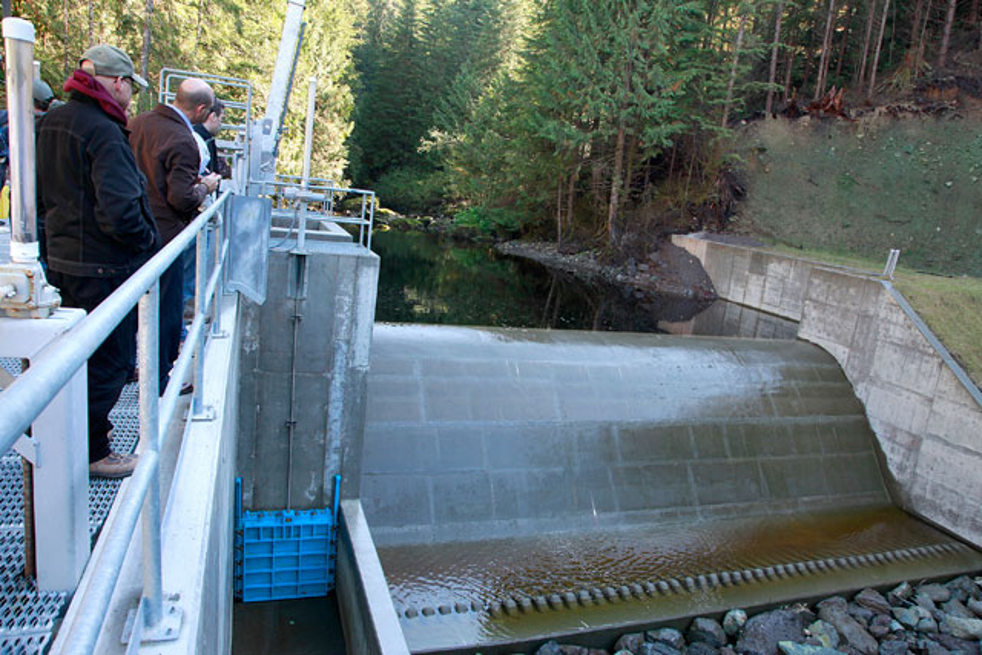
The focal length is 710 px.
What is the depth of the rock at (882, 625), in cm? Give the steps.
Endpoints: (874, 637), (896, 620)
Real span ≈ 30.1 cm
Span in the image = √((896 - 874)² + (637 - 620)²) = 28 px
Distance = focal length × real span / span in the image = 710 × 30.1 / 28 = 763.2 cm
